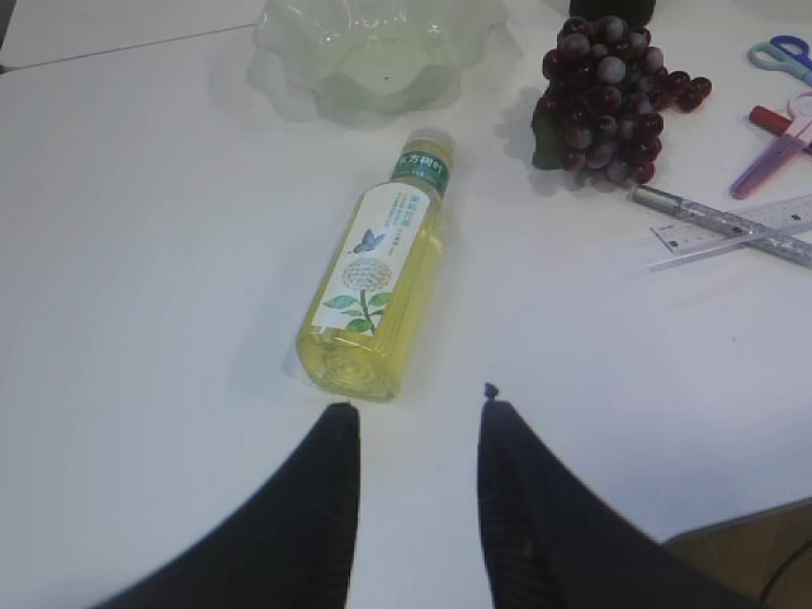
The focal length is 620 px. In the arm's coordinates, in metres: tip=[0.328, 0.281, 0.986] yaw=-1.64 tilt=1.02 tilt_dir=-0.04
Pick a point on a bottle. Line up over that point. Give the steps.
Bottle: at (359, 329)
Spot straight below the gripper: below the picture
Error right in the picture: about -0.039 m
Error up in the picture: about 0.142 m
Picture right, in the arm's axes = (cos(yaw), sin(yaw)) = (cos(-1.64), sin(-1.64)) = (-0.069, -0.998)
Picture up, in the arm's axes = (-sin(yaw), cos(yaw)) = (0.998, -0.069)
Move = error right * picture right + error up * picture up = -0.039 * (-0.069, -0.998) + 0.142 * (0.998, -0.069) = (0.144, 0.029) m
Goal = tip + move = (0.328, 0.281) + (0.144, 0.029) = (0.472, 0.310) m
Distance to move = sqrt(0.144^2 + 0.029^2) = 0.147 m
Lined up before moving (within 0.02 m)? 0.147 >= 0.02, so no
